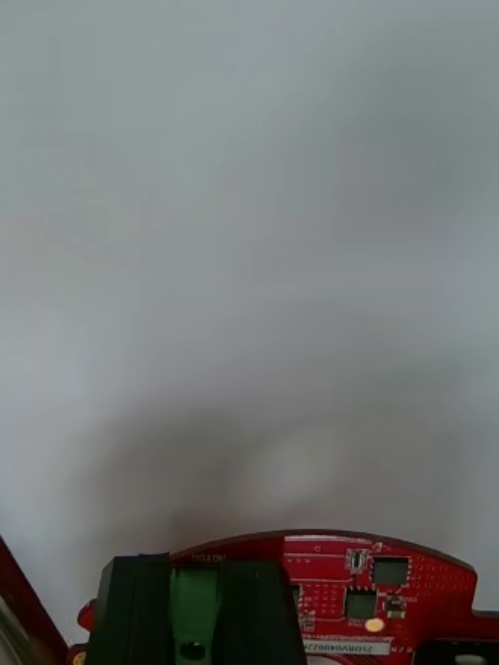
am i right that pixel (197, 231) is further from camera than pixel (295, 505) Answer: nope
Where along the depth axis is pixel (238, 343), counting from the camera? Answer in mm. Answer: 125
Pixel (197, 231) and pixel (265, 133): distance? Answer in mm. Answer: 23
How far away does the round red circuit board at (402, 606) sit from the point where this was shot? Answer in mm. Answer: 140
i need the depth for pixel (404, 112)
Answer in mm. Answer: 116
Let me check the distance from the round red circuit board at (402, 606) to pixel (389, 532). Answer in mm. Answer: 16
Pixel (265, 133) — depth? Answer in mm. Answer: 112
